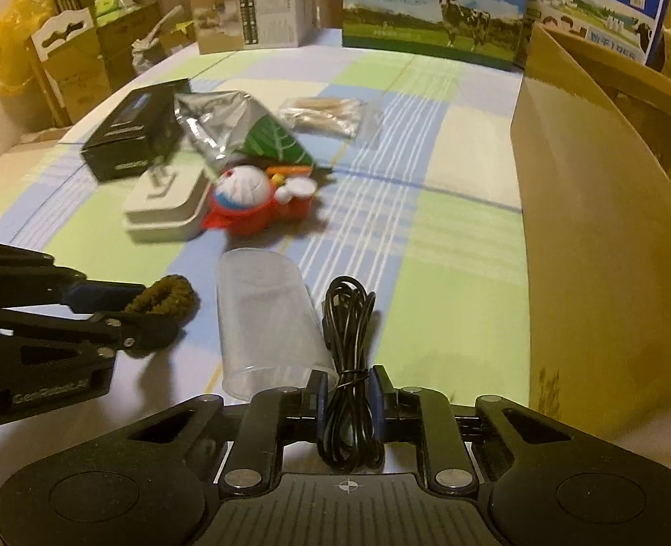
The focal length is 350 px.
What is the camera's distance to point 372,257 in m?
0.221

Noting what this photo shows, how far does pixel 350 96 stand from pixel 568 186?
0.281 meters

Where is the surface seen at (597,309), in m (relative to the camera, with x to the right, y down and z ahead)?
(0.097, 0.013, 0.108)

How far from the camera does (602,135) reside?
0.112 m

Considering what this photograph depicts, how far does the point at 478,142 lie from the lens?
0.308 m

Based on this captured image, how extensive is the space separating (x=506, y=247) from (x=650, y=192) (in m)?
0.148

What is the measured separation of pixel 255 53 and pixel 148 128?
313 mm

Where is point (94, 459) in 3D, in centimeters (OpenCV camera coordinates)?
(-4.7, 3.5, 5.1)

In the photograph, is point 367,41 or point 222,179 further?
point 367,41

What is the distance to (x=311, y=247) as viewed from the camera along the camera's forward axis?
0.227 m

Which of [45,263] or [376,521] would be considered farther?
[45,263]

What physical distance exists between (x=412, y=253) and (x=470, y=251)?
0.040 meters

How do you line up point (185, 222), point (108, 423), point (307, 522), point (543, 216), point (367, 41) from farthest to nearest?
point (367, 41) > point (185, 222) > point (543, 216) > point (108, 423) > point (307, 522)

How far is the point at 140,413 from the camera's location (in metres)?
0.159

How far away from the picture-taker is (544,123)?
0.664 ft

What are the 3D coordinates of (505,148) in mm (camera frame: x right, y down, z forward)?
(160, -120, 303)

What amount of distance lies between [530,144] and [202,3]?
530 mm

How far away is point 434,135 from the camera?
0.312 metres

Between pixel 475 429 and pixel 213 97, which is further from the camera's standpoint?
pixel 213 97

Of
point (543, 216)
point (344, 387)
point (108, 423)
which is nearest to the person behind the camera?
point (344, 387)

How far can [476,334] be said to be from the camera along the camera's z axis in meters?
0.184

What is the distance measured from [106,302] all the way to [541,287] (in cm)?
23.9

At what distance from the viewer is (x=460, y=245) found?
22.6 centimetres
